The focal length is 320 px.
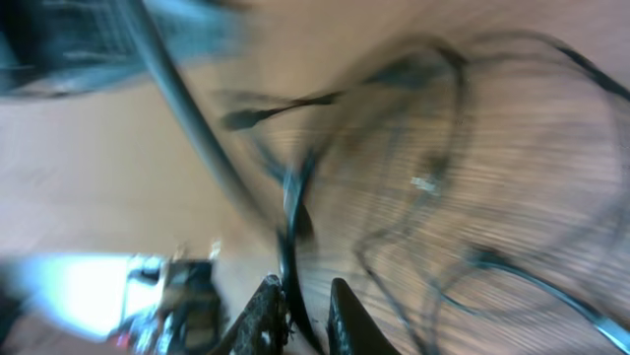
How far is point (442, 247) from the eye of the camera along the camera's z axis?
10.09 inches

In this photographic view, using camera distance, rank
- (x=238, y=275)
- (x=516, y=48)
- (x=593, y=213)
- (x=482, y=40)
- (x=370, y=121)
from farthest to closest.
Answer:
1. (x=238, y=275)
2. (x=370, y=121)
3. (x=482, y=40)
4. (x=516, y=48)
5. (x=593, y=213)

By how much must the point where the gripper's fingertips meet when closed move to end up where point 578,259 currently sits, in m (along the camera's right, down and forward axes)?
(0.150, 0.012, 0.084)

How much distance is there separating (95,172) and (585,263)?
100.7 cm

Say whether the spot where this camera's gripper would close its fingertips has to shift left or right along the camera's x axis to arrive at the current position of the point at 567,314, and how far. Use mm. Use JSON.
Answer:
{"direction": "right", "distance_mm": 146}

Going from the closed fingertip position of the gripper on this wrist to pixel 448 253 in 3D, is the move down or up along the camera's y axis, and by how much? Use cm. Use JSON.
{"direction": "down", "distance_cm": 2.7}

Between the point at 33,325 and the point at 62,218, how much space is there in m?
0.722

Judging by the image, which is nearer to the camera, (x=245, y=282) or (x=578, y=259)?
(x=578, y=259)

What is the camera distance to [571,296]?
0.179m

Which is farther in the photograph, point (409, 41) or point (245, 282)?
point (245, 282)

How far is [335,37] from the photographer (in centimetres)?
44.6

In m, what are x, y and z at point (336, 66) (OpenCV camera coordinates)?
(0.033, -0.148, 0.434)

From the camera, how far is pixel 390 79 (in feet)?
1.101

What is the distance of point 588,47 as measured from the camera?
0.612 feet

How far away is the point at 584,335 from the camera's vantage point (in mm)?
173

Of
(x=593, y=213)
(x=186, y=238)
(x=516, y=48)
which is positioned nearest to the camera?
(x=593, y=213)

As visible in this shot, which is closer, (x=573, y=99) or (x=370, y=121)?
(x=573, y=99)

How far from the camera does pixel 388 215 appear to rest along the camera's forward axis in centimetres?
31.4

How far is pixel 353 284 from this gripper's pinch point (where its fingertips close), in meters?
0.270

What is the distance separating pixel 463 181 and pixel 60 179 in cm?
98.4

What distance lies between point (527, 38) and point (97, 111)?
0.920 metres

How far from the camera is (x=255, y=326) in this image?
0.065 m

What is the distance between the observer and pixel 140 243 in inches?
37.20

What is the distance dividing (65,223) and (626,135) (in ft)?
3.662

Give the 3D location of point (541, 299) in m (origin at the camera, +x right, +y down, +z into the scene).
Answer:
(0.139, 0.075, 0.191)

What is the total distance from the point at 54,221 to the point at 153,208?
9.91 inches

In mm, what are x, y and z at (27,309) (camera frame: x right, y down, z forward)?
(-274, 128, 304)
